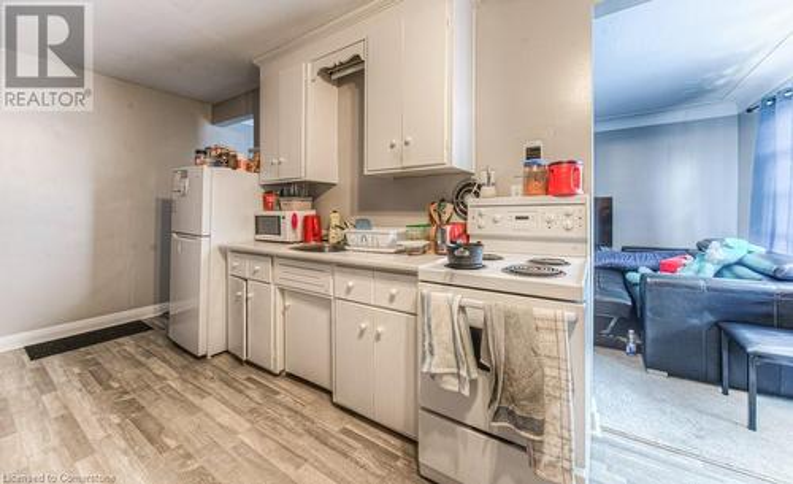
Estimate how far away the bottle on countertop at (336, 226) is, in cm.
231.1
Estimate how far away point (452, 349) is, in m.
1.183
